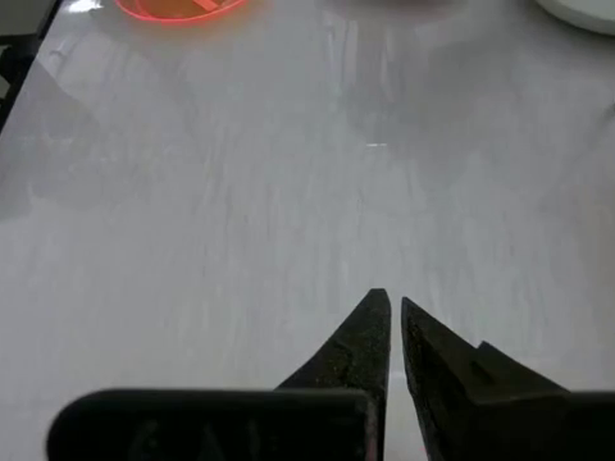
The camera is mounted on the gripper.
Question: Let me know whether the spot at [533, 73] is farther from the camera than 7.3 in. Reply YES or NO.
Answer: YES

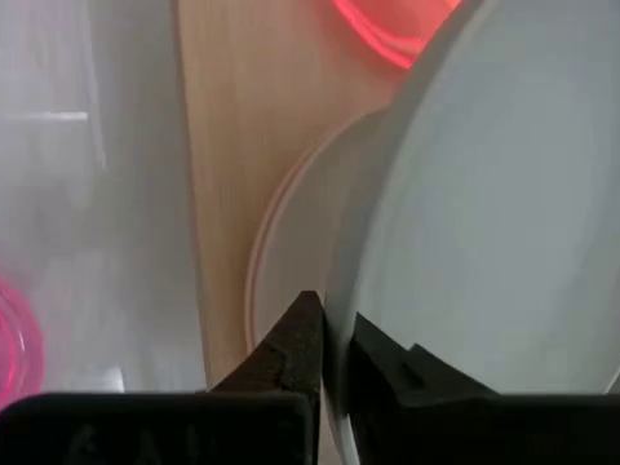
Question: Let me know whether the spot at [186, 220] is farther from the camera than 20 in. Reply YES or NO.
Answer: NO

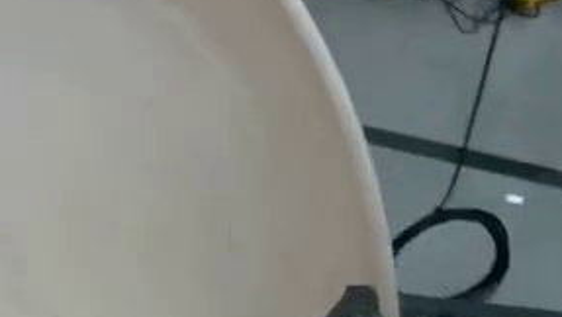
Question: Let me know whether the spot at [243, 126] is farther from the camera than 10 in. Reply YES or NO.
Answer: NO

